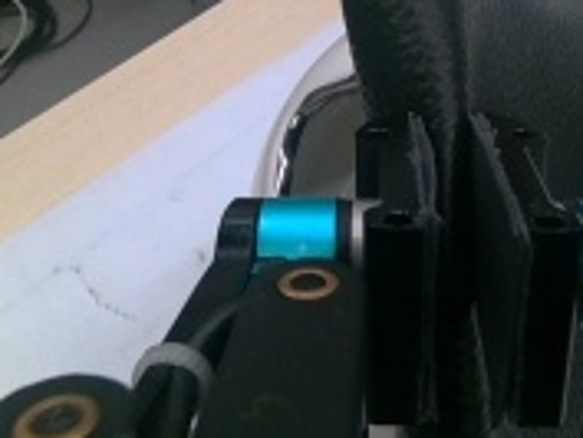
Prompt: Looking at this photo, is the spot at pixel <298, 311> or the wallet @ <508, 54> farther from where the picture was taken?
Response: wallet @ <508, 54>

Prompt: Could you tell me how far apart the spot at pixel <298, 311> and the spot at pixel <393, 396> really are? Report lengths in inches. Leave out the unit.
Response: 0.9

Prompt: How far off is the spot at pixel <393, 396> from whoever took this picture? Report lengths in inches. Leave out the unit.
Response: 3.4

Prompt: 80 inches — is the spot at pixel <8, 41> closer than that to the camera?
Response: Yes.

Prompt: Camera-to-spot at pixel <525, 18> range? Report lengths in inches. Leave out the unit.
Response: 5.6

